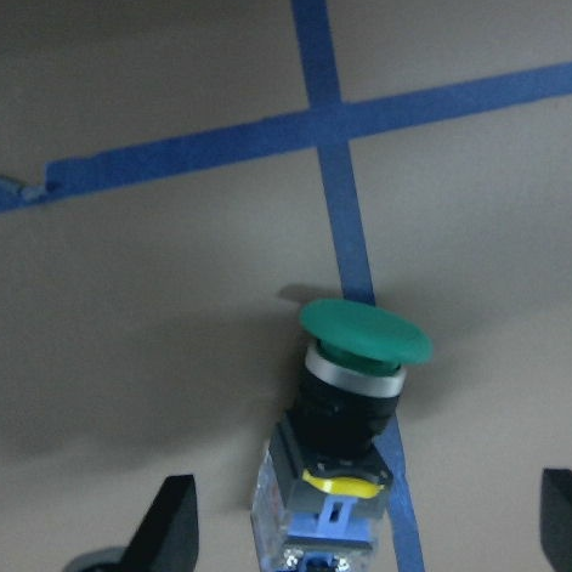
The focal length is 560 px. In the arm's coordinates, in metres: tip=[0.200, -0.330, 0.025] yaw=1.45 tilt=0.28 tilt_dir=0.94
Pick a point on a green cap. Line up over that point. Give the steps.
Green cap: at (363, 338)
Where the gripper would land: (364, 484)
Offset right in the image ≈ 0.002 m
Offset up in the image ≈ 0.043 m
Image right, in the arm's axes = (cos(yaw), sin(yaw)) = (cos(1.45), sin(1.45)) = (0.121, 0.993)
Image up, in the arm's axes = (-sin(yaw), cos(yaw)) = (-0.993, 0.121)
Move = offset right × image right + offset up × image up = 0.002 × (0.121, 0.993) + 0.043 × (-0.993, 0.121) = (-0.042, 0.007) m
Goal = tip + move = (0.200, -0.330) + (-0.042, 0.007) = (0.158, -0.323) m
Distance to move = √((-0.042)² + 0.007²) = 0.043 m
Already lined up (within 0.02 m)? 0.043 ≥ 0.02, so no
